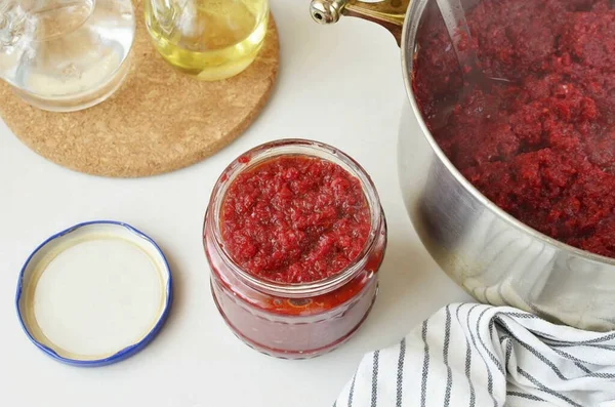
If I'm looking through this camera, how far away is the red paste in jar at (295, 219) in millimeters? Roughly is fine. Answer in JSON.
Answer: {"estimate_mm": 608}
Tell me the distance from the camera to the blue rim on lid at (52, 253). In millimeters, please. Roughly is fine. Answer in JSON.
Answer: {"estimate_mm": 665}
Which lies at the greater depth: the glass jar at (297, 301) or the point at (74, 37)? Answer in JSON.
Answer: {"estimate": "point at (74, 37)"}
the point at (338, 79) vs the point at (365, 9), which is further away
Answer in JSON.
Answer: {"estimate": "point at (338, 79)"}
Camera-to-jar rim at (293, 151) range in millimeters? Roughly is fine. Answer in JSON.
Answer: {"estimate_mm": 632}
